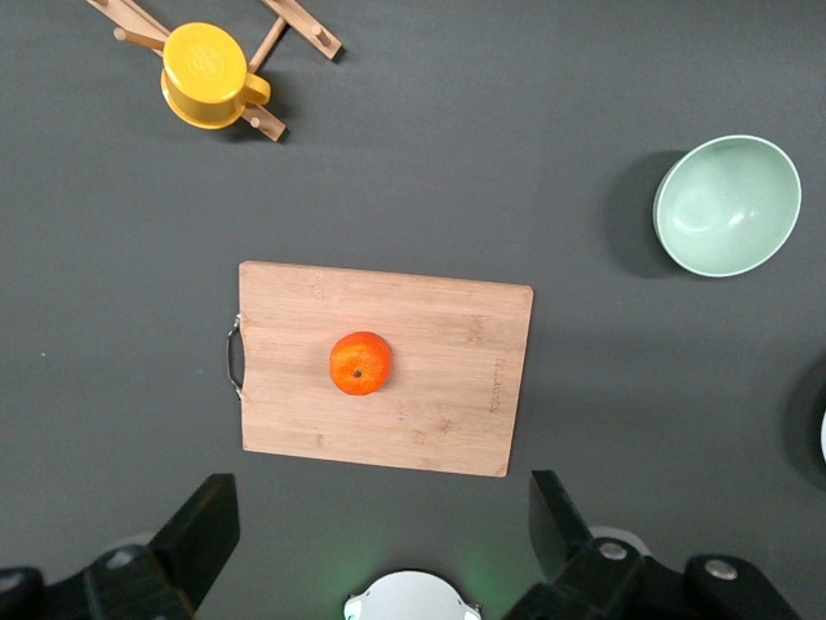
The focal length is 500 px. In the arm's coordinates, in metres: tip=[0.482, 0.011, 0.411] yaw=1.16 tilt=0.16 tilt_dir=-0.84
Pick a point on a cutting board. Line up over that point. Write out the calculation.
Cutting board: pixel (443, 413)
Going straight down, the gripper lands at: (431, 286)
Error right in the image ≈ 0.011 m
Error up in the image ≈ -0.155 m
Image right, in the arm's axes = (cos(yaw), sin(yaw)) = (cos(1.16), sin(1.16)) = (0.399, 0.917)
Image up, in the arm's axes = (-sin(yaw), cos(yaw)) = (-0.917, 0.399)
Move = error right · image right + error up · image up = 0.011 · (0.399, 0.917) + (-0.155) · (-0.917, 0.399) = (0.147, -0.052) m
New position = tip + move = (0.482, 0.011) + (0.147, -0.052) = (0.629, -0.041) m
Distance to move = √(0.147² + (-0.052)²) = 0.156 m
Lined up to begin with (within 0.02 m)? 0.156 ≥ 0.02, so no
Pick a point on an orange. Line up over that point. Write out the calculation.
Orange: pixel (359, 355)
Going straight down, the gripper lands at: (431, 286)
Error right in the image ≈ -0.076 m
Error up in the image ≈ -0.064 m
Image right, in the arm's axes = (cos(yaw), sin(yaw)) = (cos(1.16), sin(1.16)) = (0.399, 0.917)
Image up, in the arm's axes = (-sin(yaw), cos(yaw)) = (-0.917, 0.399)
Move = error right · image right + error up · image up = -0.076 · (0.399, 0.917) + (-0.064) · (-0.917, 0.399) = (0.028, -0.095) m
New position = tip + move = (0.482, 0.011) + (0.028, -0.095) = (0.510, -0.084) m
Distance to move = √(0.028² + (-0.095)²) = 0.099 m
Lined up to begin with (within 0.02 m)? 0.099 ≥ 0.02, so no
